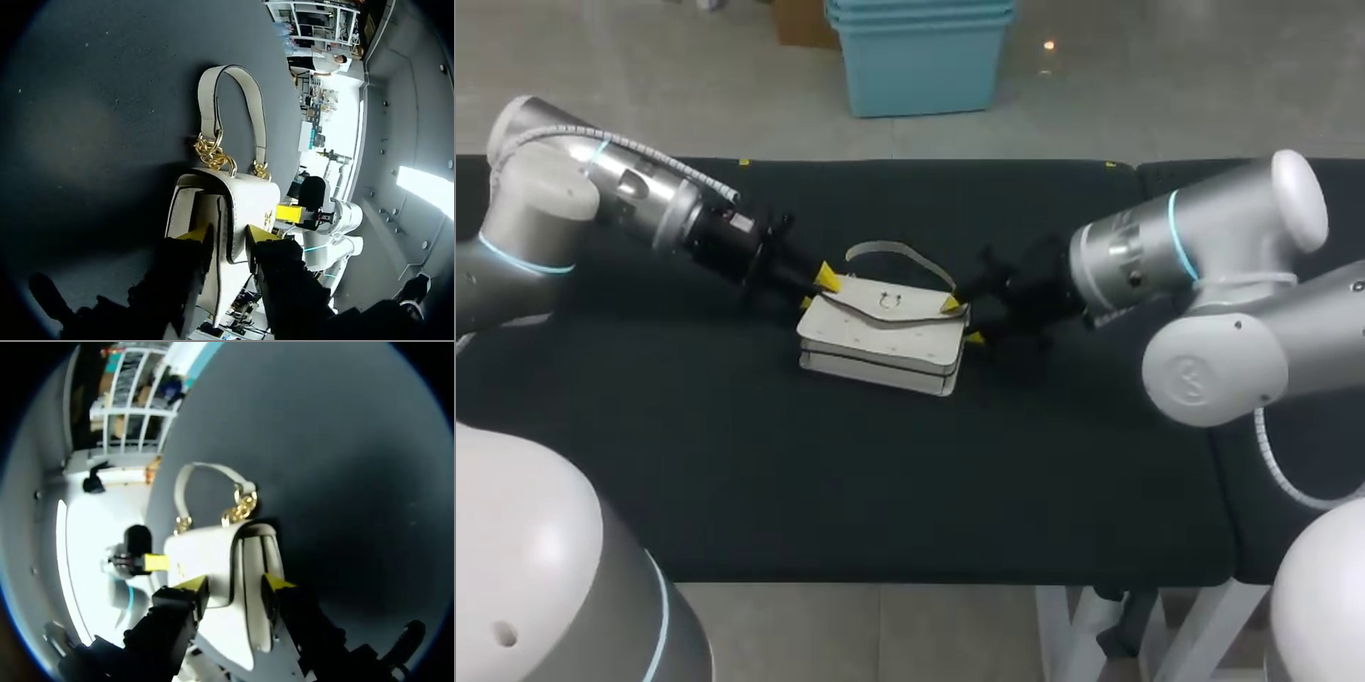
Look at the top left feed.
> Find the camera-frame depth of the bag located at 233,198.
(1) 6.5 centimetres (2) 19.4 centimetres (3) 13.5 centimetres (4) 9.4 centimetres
4
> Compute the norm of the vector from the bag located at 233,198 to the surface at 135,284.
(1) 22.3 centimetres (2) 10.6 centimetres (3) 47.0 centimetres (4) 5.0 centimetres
2
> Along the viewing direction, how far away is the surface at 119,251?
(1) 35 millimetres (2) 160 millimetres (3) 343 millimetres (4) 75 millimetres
4
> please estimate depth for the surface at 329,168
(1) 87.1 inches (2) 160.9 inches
1
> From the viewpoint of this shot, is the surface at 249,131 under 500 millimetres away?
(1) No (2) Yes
2
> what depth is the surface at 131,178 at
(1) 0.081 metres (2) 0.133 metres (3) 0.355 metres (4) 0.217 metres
1
